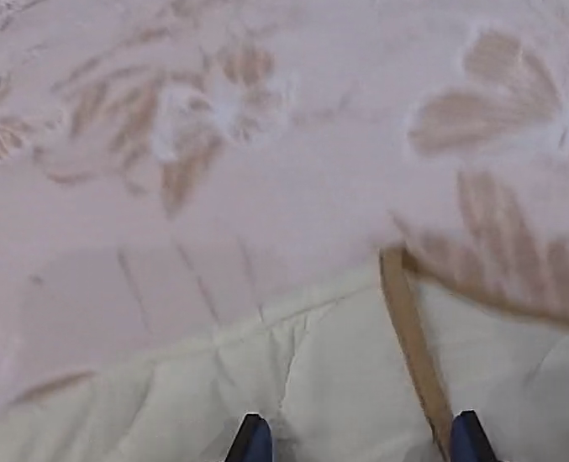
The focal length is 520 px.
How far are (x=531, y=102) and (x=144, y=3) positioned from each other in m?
0.270

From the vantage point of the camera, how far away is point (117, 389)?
151 millimetres

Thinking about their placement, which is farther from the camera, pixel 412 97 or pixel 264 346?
pixel 412 97

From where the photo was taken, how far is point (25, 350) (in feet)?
0.546

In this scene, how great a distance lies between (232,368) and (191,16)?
242 millimetres

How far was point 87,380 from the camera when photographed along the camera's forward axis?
15.5cm

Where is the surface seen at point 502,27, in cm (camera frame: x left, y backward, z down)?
(-11.6, -25.3, -11.6)

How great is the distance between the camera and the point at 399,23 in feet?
0.868

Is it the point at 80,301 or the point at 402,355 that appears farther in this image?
the point at 80,301

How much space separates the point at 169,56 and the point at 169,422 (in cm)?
20.7

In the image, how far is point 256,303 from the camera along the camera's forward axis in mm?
163

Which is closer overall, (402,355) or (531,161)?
(402,355)

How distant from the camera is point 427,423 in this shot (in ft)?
0.422

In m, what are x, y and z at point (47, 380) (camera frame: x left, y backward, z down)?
(0.082, -0.157, 0.048)

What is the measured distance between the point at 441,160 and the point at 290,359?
97 mm

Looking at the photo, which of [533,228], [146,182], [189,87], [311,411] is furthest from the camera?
[189,87]

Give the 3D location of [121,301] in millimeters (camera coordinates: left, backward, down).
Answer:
(57, -173, 23)

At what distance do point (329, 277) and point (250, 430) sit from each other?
0.214ft

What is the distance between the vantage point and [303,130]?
0.213m

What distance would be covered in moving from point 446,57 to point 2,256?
0.223 metres

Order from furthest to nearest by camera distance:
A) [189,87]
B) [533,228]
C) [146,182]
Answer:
1. [189,87]
2. [146,182]
3. [533,228]

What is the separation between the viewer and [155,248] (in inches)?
7.29

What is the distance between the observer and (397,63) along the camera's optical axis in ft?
0.781
